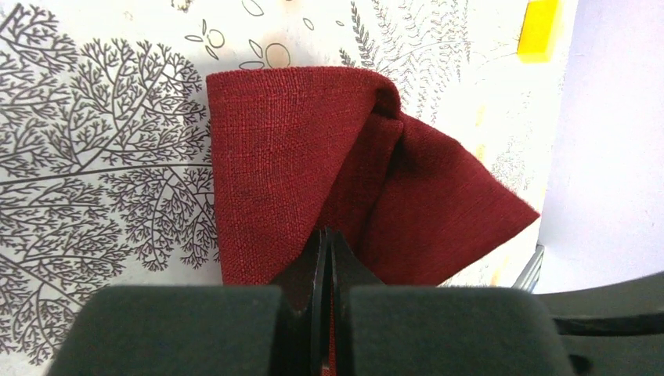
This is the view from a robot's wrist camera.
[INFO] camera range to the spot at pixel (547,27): 30.7 cm
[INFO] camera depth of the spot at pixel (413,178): 15.0 cm
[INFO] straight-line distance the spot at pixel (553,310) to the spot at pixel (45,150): 15.5 cm
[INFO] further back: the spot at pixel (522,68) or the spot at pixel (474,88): the spot at pixel (522,68)
